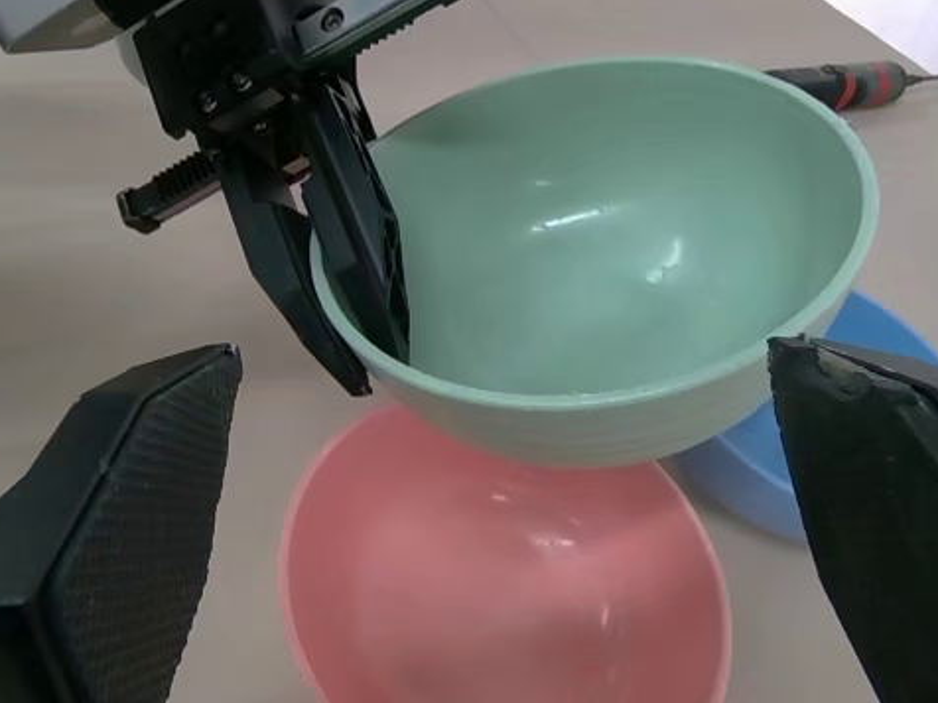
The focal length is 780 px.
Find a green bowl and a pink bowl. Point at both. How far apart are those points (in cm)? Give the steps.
Green bowl: at (619, 223), depth ≈ 24.0 cm
Pink bowl: at (483, 601), depth ≈ 27.4 cm
Offset across the image ≈ 13.7 cm
Depth offset = 27.4 − 24.0 = 3.4 cm
Distance = √(offset across the image² + depth offset²) = √(13.7² + 3.4²) = 14.1 cm
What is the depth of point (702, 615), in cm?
23.8
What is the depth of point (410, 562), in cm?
27.7
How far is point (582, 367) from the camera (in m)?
0.229
